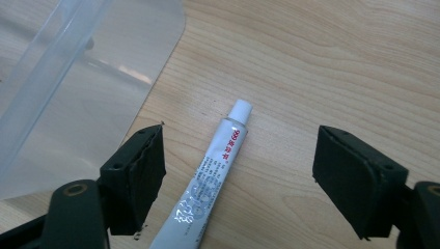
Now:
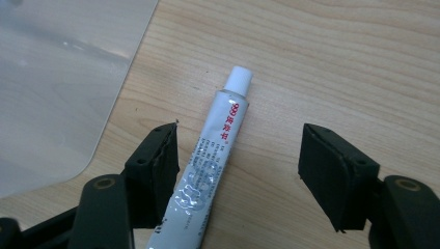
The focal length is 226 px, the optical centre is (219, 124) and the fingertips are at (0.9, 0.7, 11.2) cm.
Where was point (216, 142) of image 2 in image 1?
[218, 161]
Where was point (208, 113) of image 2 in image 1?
[213, 136]
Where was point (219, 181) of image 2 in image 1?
[218, 194]
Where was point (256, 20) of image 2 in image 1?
[259, 62]
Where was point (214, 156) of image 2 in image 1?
[215, 172]
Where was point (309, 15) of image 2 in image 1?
[302, 62]
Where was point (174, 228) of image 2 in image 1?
[175, 234]
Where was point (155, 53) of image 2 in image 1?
[172, 82]
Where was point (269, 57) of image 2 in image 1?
[267, 93]
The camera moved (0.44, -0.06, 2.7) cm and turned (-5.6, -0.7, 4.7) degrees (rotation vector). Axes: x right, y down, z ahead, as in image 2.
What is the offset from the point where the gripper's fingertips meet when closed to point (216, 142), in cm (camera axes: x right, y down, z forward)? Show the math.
Same point in image 1: (218, 161)
Lens distortion: small
Without the rotation = (218, 161) rotated by (5.6, 0.7, -4.7) degrees = (223, 138)
Parallax in x = 223 - 216 = 7 px, too small to triangulate
Depth ≈ 13.3 cm
Right of the camera = (x - centre x) · depth / focal length = (216 - 219) · 13.3 / 226 = -0.2 cm
Down from the camera = (y - centre y) · depth / focal length = (142 - 124) · 13.3 / 226 = 1.1 cm
Offset = (right, down, depth) - fingertips = (-0.2, 1.1, 13.3) - (0.9, 0.7, 11.2) = (-1.1, 0.4, 2.1) cm
Is that point where the fingertips would close? no
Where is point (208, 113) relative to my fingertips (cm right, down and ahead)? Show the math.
Same point in image 1: (213, 136)
Lens distortion: small
Without the rotation = (213, 136) rotated by (5.6, 0.7, -4.7) degrees = (216, 114)
Parallax in x = 216 - 208 = 8 px, too small to triangulate
Depth ≈ 13.8 cm
Right of the camera = (x - centre x) · depth / focal length = (208 - 219) · 13.8 / 226 = -0.7 cm
Down from the camera = (y - centre y) · depth / focal length = (113 - 124) · 13.8 / 226 = -0.7 cm
Offset = (right, down, depth) - fingertips = (-0.7, -0.7, 13.8) - (0.9, 0.7, 11.2) = (-1.6, -1.4, 2.6) cm
Is that point where the fingertips would close? no
